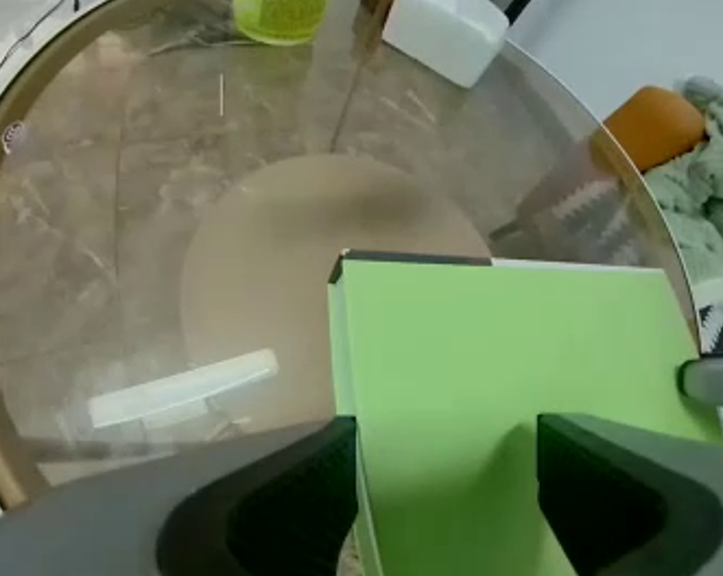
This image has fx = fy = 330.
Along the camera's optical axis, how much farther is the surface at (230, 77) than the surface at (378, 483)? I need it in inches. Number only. 2.9
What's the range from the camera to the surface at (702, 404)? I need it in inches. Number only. 5.2
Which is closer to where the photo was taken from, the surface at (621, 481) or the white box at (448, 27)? surface at (621, 481)
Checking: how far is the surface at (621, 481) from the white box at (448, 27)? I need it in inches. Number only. 11.4
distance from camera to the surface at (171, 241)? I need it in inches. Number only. 5.3
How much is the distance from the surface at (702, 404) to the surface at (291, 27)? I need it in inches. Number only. 14.4
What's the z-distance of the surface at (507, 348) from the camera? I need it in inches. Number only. 4.8
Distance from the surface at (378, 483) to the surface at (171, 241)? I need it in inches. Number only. 4.8
